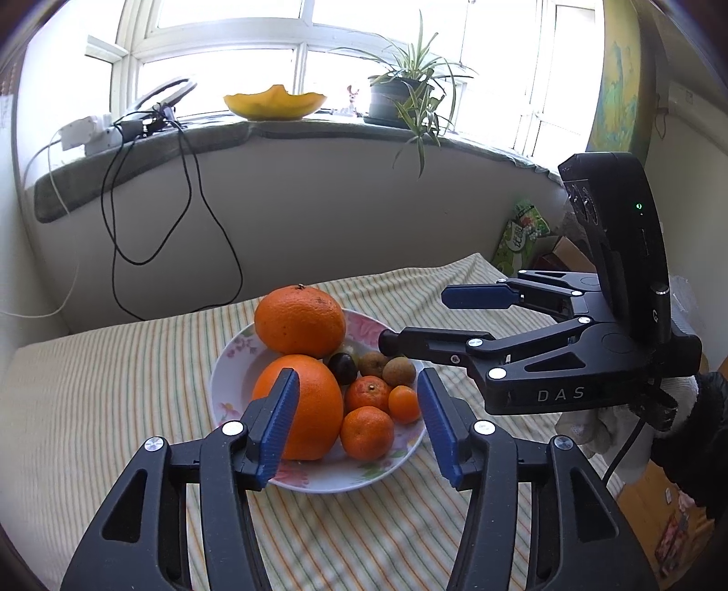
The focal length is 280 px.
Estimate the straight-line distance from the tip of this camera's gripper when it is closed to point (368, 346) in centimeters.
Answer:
13.3

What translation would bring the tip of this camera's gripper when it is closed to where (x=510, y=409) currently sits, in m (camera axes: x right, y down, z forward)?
(0.060, 0.008, -0.037)

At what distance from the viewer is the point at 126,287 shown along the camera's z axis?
0.38 meters

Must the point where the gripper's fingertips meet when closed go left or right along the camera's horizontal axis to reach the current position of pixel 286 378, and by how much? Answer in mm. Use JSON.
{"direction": "left", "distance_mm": 29}

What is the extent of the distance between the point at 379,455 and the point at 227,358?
0.14 meters

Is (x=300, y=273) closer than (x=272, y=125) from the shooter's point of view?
No

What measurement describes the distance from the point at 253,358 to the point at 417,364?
145 mm

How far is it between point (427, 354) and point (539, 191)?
2.965ft

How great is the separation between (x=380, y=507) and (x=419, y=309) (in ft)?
0.77

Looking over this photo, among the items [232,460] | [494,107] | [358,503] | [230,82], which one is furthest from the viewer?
[494,107]

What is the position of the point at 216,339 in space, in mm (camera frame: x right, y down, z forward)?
(-149, 38, 265)

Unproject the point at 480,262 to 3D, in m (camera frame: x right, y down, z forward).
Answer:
(0.207, -0.069, 0.444)

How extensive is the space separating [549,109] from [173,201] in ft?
7.27

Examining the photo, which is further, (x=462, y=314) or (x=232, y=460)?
(x=462, y=314)

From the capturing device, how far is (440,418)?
8.5 cm

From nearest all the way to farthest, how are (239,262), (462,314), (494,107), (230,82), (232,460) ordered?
1. (232,460)
2. (462,314)
3. (239,262)
4. (230,82)
5. (494,107)

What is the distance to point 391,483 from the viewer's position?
0.18 metres

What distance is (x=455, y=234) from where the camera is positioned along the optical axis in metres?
0.69

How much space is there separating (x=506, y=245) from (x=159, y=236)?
0.89 meters

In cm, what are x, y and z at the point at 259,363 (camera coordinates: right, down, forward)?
(-8.8, 5.5, 23.4)

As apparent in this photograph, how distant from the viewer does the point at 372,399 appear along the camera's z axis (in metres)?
0.20

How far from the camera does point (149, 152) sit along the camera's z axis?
0.28 meters

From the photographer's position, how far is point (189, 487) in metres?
0.15

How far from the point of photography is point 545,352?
0.339 ft

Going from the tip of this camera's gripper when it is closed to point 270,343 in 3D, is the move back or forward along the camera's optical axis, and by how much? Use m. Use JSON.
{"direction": "forward", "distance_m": 0.074}

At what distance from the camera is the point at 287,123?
0.37 m

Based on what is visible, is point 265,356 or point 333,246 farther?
point 333,246
